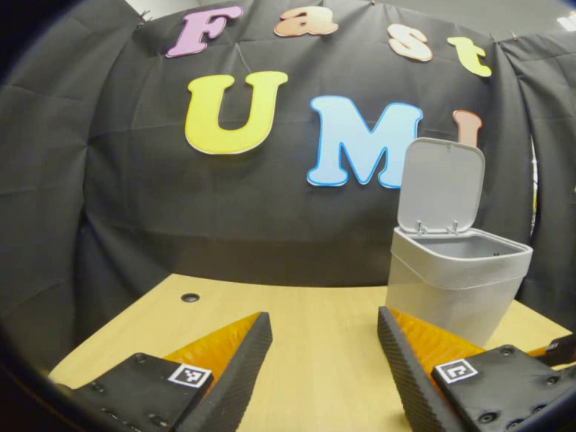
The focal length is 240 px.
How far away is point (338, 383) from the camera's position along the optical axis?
33.4 centimetres

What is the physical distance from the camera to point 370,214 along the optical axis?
0.76 m

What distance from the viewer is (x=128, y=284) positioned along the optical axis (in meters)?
0.79

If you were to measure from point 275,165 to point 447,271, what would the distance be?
591 mm

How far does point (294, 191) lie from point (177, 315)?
0.55m

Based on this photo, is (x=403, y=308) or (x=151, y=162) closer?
(x=403, y=308)

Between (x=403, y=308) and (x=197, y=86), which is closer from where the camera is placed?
(x=403, y=308)

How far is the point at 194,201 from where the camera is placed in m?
0.73

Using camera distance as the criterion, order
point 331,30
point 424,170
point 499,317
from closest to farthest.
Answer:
point 499,317 → point 424,170 → point 331,30

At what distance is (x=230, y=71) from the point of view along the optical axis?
65.9cm

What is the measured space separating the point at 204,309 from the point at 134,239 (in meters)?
0.42

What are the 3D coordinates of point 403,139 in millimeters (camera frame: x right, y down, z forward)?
(394, -304, 711)

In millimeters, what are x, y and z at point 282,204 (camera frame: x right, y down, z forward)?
(-18, -41, 741)

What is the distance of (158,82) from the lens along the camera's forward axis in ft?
2.15

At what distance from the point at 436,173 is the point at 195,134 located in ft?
2.26

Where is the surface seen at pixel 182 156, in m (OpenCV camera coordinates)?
(-0.352, -0.214, 0.706)

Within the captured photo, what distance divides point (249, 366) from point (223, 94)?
81.1 centimetres

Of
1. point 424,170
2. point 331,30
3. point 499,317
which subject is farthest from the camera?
point 331,30

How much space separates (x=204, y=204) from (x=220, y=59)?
23.44 inches

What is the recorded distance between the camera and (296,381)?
1.144 ft

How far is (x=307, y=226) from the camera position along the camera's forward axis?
75.7 centimetres

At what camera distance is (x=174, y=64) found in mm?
646

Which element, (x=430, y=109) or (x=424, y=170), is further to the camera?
(x=430, y=109)
